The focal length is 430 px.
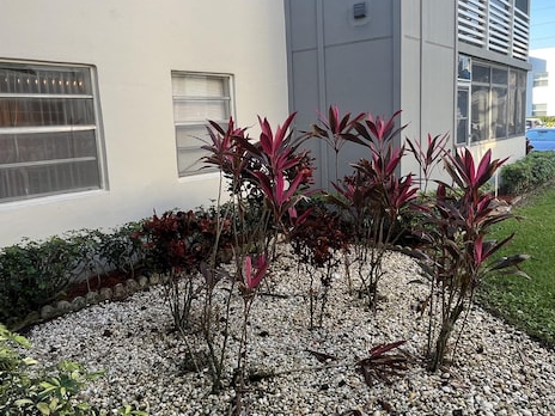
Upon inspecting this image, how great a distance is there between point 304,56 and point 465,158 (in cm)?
484

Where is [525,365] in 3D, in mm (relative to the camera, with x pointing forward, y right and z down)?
(3116, 1844, 1165)

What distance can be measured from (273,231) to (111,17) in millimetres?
3398

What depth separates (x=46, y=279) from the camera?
4.38m

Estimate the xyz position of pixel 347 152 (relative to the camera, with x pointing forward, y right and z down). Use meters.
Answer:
(6.84, 1.14, -0.91)

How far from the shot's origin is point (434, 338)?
137 inches

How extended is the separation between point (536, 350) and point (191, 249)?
9.27 ft

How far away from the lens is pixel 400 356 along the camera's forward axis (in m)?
3.02

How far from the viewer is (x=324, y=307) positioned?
160 inches

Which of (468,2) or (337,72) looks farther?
(468,2)

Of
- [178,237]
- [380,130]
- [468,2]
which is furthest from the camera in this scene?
[468,2]

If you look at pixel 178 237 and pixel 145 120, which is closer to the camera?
pixel 178 237

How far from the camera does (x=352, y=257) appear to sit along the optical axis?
5.39m

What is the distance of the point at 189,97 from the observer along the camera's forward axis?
20.4 feet

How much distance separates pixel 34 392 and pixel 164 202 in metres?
4.38

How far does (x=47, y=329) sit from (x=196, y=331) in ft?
4.72

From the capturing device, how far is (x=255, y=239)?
4.50 meters

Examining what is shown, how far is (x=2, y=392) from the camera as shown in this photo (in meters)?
1.78

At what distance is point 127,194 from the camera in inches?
221

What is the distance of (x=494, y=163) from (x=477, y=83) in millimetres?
7186

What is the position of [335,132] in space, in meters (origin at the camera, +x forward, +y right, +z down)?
(4.36, 0.61, -0.79)

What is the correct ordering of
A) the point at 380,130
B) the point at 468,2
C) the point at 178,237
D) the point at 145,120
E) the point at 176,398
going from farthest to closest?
the point at 468,2, the point at 145,120, the point at 380,130, the point at 178,237, the point at 176,398

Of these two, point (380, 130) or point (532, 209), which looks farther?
point (532, 209)
